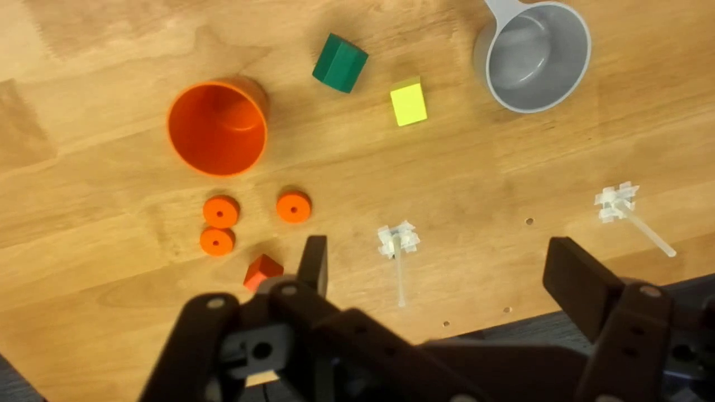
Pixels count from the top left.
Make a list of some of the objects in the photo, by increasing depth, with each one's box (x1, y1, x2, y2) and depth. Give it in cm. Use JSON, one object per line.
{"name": "green hexagonal block", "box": [313, 33, 368, 93], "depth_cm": 34.7}
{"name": "yellow cube", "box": [390, 76, 427, 126], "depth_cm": 37.3}
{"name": "gray measuring cup", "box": [473, 0, 592, 113], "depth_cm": 38.4}
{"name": "orange cup", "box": [167, 76, 268, 177], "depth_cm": 39.2}
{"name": "orange round disc", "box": [203, 195, 240, 228], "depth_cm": 44.0}
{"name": "orange round disc", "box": [277, 192, 311, 223], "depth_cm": 44.4}
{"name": "red block", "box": [244, 254, 284, 293], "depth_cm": 45.3}
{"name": "orange round disc", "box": [200, 227, 235, 256], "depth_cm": 45.4}
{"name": "white plastic stick", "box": [613, 200, 676, 257], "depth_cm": 46.7}

